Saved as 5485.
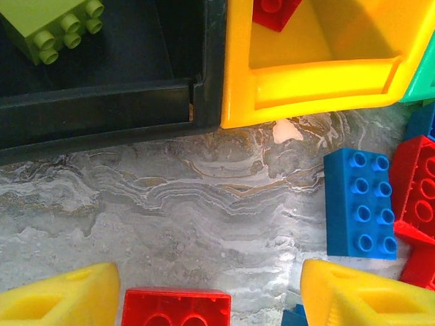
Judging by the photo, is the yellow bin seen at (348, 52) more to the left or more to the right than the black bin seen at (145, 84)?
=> Right
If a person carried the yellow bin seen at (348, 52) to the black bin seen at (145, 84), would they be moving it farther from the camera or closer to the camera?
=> Closer
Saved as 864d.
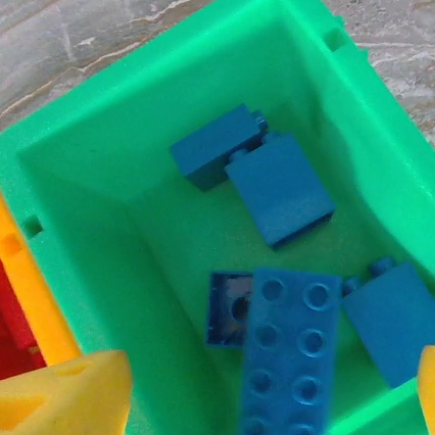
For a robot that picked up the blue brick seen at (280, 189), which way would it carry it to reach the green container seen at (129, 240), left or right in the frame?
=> Left
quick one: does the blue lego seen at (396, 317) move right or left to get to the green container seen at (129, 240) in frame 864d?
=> Left
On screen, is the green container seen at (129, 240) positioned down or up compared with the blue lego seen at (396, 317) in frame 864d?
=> Up
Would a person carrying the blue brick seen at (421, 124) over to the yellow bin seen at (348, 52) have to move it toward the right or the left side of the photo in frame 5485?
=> Left
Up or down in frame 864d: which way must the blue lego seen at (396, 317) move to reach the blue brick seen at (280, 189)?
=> Up
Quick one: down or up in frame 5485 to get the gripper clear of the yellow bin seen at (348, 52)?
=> Down
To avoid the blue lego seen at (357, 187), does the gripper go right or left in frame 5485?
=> Left
